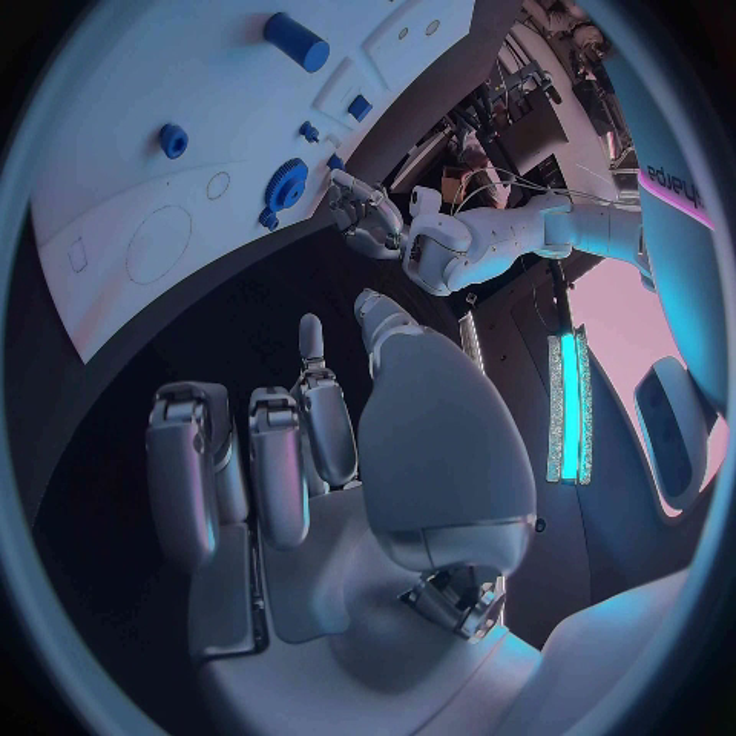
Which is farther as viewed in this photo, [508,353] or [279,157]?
[508,353]

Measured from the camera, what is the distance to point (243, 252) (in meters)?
0.273

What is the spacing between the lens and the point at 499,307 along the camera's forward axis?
206.0 cm

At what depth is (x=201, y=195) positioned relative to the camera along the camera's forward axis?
0.114 metres

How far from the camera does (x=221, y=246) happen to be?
0.188m

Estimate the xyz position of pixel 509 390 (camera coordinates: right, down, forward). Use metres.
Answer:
(1.253, 0.155, 1.497)

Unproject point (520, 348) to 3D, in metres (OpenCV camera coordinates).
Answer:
(1.483, -0.141, 1.607)

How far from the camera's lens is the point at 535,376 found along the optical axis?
1372 millimetres

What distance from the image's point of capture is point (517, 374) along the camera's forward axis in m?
1.511

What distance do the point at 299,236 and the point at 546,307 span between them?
2.367 metres

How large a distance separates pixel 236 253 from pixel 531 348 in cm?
214.7

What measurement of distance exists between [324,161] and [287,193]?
0.295 feet

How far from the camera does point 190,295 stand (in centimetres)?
21.1

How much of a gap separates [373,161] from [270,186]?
0.338 m

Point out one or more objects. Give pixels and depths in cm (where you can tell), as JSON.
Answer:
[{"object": "cylinder", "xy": [295, 40]}, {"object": "gear", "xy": [285, 184], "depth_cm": 19.1}]

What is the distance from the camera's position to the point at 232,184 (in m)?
0.136
